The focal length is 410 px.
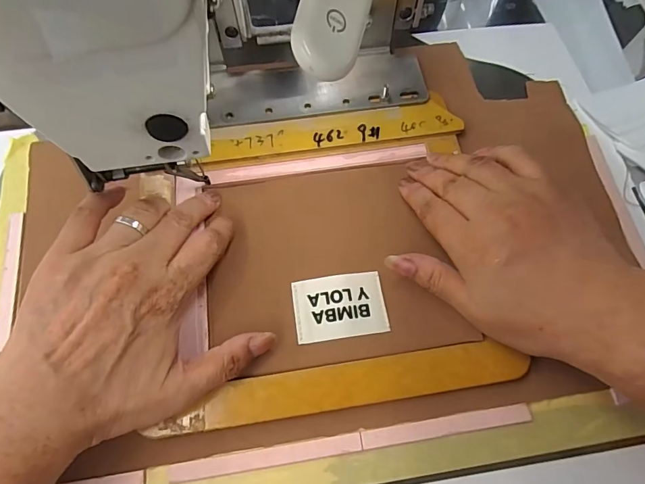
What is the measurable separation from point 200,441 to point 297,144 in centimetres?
20.6

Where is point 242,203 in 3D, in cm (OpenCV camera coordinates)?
(-5.8, -2.8, 29.7)

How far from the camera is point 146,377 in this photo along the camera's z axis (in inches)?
8.52

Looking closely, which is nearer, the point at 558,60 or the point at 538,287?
the point at 538,287

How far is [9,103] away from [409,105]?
24.8 cm

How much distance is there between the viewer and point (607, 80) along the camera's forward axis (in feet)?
1.115

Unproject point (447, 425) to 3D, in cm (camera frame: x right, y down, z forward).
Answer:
(7.3, 10.7, 23.7)

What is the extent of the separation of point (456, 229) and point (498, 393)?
101 millimetres

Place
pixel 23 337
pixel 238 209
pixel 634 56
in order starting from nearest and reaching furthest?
pixel 23 337, pixel 238 209, pixel 634 56

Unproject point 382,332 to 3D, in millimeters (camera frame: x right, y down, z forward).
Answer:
(39, 58, 261)

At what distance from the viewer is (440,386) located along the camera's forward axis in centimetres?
24.0

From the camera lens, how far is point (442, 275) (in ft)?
0.814

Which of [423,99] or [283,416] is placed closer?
[283,416]

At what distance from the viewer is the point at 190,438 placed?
0.771ft

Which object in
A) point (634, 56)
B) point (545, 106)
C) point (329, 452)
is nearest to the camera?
point (329, 452)

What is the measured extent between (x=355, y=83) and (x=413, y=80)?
0.046 meters

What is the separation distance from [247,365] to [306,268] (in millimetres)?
75

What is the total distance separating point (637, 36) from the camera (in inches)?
16.28

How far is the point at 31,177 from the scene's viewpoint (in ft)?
1.025

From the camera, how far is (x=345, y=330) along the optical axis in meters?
0.261

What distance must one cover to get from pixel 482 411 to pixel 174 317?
0.187 meters

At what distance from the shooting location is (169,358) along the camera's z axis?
22.6cm

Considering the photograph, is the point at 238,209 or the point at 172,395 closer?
the point at 172,395
